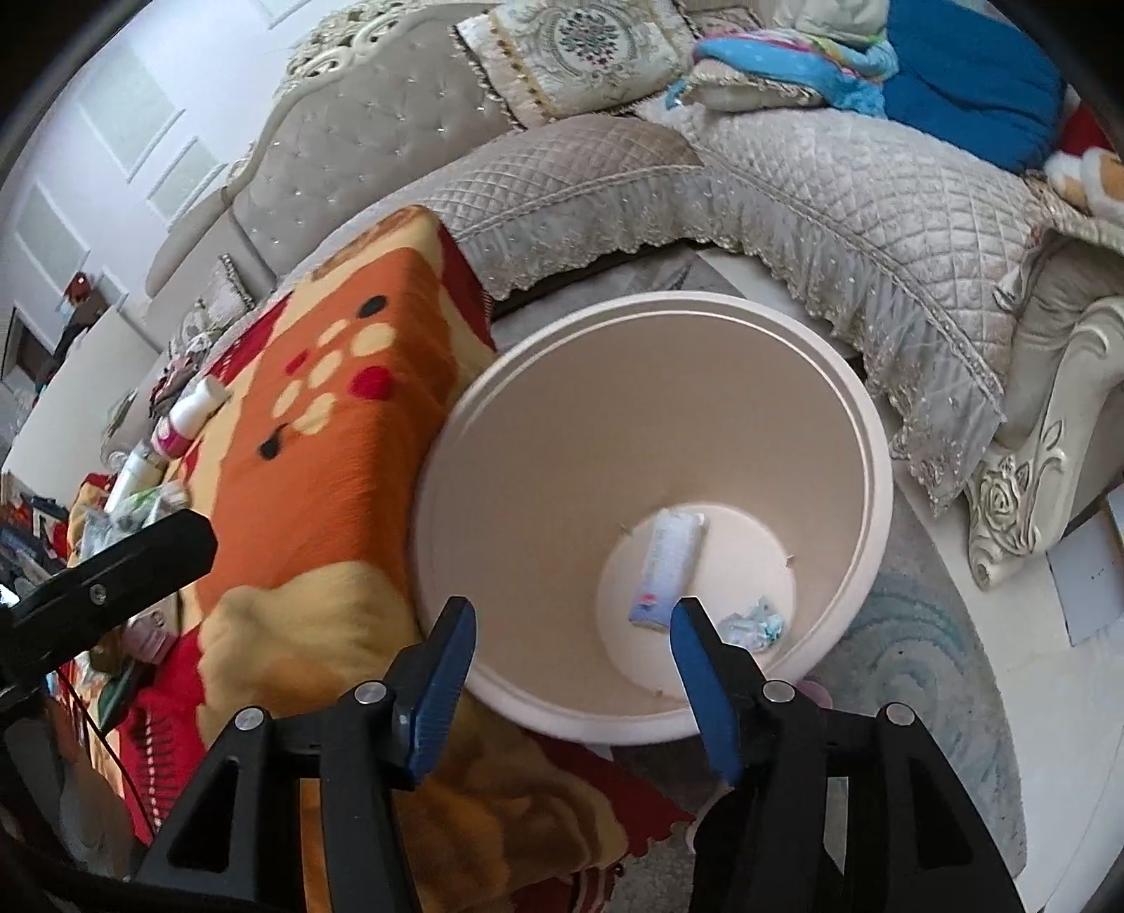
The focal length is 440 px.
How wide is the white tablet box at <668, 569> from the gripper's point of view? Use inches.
2.0 in
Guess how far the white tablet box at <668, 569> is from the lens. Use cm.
Approximately 42.0 cm.
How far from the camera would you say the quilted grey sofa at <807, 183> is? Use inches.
Its depth is about 17.8 in.
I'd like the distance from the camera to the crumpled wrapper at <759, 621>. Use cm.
It's 36.5 cm away.
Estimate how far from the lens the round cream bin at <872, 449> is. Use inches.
It's about 6.2 in away.
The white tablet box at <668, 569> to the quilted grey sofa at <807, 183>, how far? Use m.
approx 0.615 m
